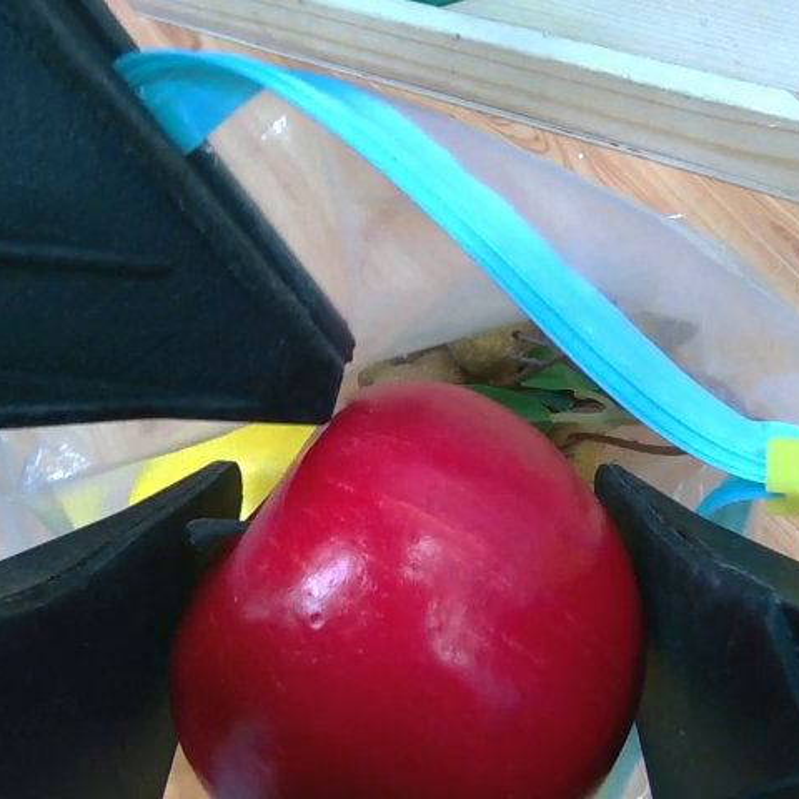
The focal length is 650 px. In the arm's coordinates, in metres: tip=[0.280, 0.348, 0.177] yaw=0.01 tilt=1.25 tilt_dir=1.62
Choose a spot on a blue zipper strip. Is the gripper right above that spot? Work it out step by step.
Blue zipper strip: pixel (190, 90)
Spot straight below the gripper: (414, 480)
Gap right in the image ≈ -0.015 m
Gap up in the image ≈ 0.031 m
Image right, in the arm's axes = (cos(yaw), sin(yaw)) = (cos(0.01), sin(0.01)) = (1.000, 0.010)
Image up, in the arm's axes = (-sin(yaw), cos(yaw)) = (-0.010, 1.000)
Move = gap right · image right + gap up · image up = -0.015 · (1.000, 0.010) + 0.031 · (-0.010, 1.000) = (-0.015, 0.031) m
New position = tip + move = (0.280, 0.348) + (-0.015, 0.031) = (0.265, 0.379) m
Distance to move = √((-0.015)² + 0.031²) = 0.034 m
Lined up (within 0.02 m)? 0.034 ≥ 0.02, so no
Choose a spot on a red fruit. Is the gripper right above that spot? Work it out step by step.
Red fruit: pixel (416, 631)
Spot straight below the gripper: (414, 480)
Gap right in the image ≈ 0.011 m
Gap up in the image ≈ -0.034 m
Image right, in the arm's axes = (cos(yaw), sin(yaw)) = (cos(0.01), sin(0.01)) = (1.000, 0.010)
Image up, in the arm's axes = (-sin(yaw), cos(yaw)) = (-0.010, 1.000)
Move = gap right · image right + gap up · image up = 0.011 · (1.000, 0.010) + (-0.034) · (-0.010, 1.000) = (0.011, -0.034) m
New position = tip + move = (0.280, 0.348) + (0.011, -0.034) = (0.291, 0.314) m
Distance to move = √(0.011² + (-0.034)²) = 0.036 m
Lined up (within 0.02 m)? 0.036 ≥ 0.02, so no
